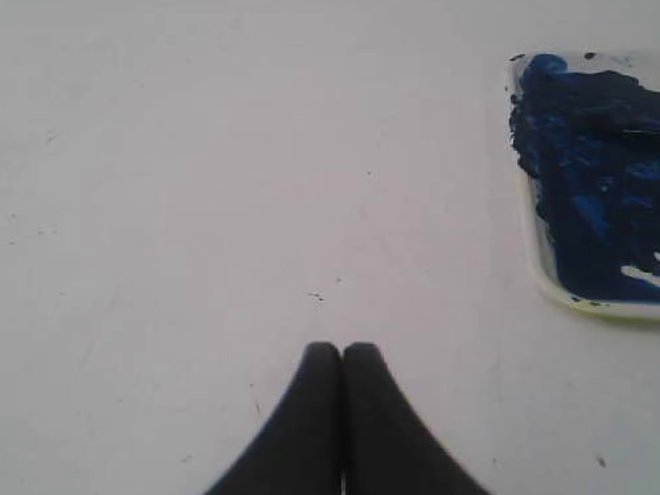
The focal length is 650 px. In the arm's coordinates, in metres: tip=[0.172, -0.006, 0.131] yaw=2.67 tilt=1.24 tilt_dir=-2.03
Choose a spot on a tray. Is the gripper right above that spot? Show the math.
Tray: at (545, 275)
Going straight down, the gripper lands: below the image
Gap right in the image: about 0.102 m
Gap up in the image: about 0.162 m
Image right, in the arm's axes = (cos(yaw), sin(yaw)) = (cos(2.67), sin(2.67)) = (-0.891, 0.454)
Image up, in the arm's axes = (-sin(yaw), cos(yaw)) = (-0.454, -0.891)
Move = gap right * image right + gap up * image up = 0.102 * (-0.891, 0.454) + 0.162 * (-0.454, -0.891) = (-0.164, -0.098) m
New position = tip + move = (0.172, -0.006) + (-0.164, -0.098) = (0.008, -0.104) m
Length of the move = sqrt((-0.164)^2 + (-0.098)^2) = 0.191 m
Lined up (within 0.02 m)? 0.191 >= 0.02, so no
